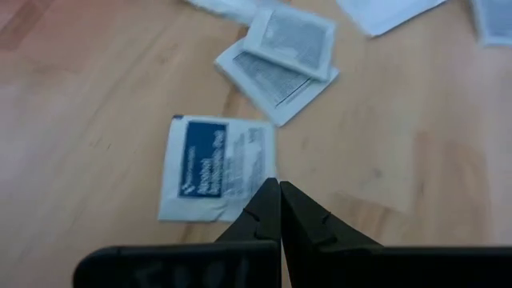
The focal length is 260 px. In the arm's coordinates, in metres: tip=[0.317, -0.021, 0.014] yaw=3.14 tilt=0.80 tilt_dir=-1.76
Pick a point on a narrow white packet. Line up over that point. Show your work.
Narrow white packet: at (290, 34)
Where the gripper would land: (276, 196)
Gap right in the picture ≈ 0.010 m
Gap up in the picture ≈ 0.095 m
Picture right, in the arm's axes = (cos(yaw), sin(yaw)) = (cos(3.14), sin(3.14)) = (-1.000, 0.002)
Picture up, in the arm's axes = (-sin(yaw), cos(yaw)) = (-0.002, -1.000)
Move = gap right × picture right + gap up × picture up = 0.010 × (-1.000, 0.002) + 0.095 × (-0.002, -1.000) = (-0.010, -0.095) m
New position = tip + move = (0.317, -0.021) + (-0.010, -0.095) = (0.307, -0.116) m
Length of the move = √((-0.010)² + (-0.095)²) = 0.096 m
Lined up before moving (within 0.02 m)? 0.096 ≥ 0.02, so no
